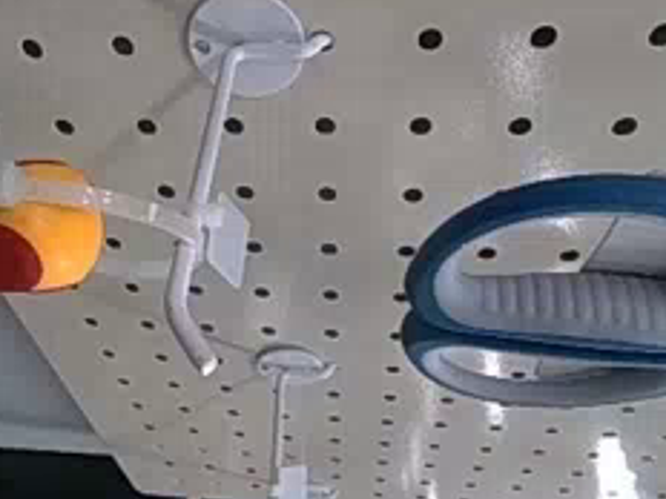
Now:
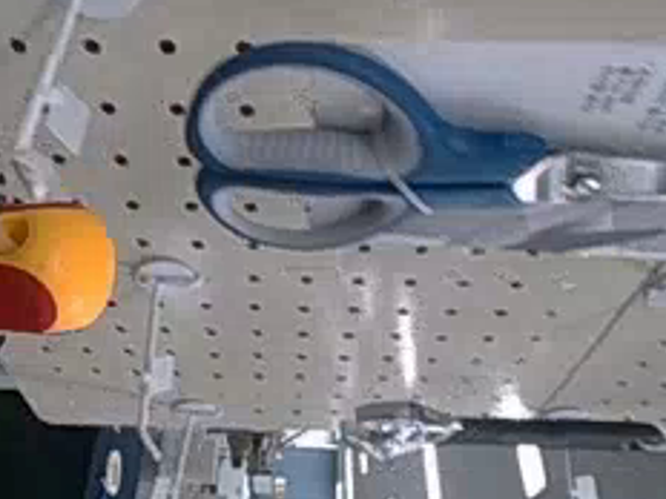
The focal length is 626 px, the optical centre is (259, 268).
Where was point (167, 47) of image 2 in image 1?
[325, 126]
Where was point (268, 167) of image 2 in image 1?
[524, 328]
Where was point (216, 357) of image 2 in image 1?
[337, 442]
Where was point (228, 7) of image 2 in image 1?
[410, 79]
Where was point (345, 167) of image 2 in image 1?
[644, 332]
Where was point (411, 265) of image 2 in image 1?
hidden
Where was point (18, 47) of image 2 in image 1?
[147, 128]
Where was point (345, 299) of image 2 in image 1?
hidden
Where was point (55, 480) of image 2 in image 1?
out of view
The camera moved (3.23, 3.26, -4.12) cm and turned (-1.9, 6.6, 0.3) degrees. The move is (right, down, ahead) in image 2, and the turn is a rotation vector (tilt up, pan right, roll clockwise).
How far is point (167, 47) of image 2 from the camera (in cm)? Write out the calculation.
Same point in image 1: (325, 126)
Lens distortion: small
Corrected for the turn = (325, 126) rotated by (1.9, -6.6, -0.3) degrees = (252, 105)
Shift in x = 252 - 167 = 85 px
Pixels from centre = 252 - 259 = -7 px
Depth = (focal length · move right - pixels from centre · move ahead) / shift = (626 · 3.23 - (-7) · (-4.12)) / 85 = (2021.98 - 28.84) / 85 = 1993.14 / 85 = 23.4 cm
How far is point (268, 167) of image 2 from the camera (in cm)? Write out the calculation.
Same point in image 1: (524, 328)
Lens distortion: small
Corrected for the turn = (524, 328) rotated by (1.9, -6.6, -0.3) degrees = (442, 304)
Shift in x = 442 - 268 = 174 px
Pixels from centre = 442 - 259 = 183 px
Depth = (focal length · move right - pixels from centre · move ahead) / shift = (626 · 3.23 - 183 · (-4.12)) / 174 = (2021.98 - (-753.96)) / 174 = 2775.94 / 174 = 16.0 cm
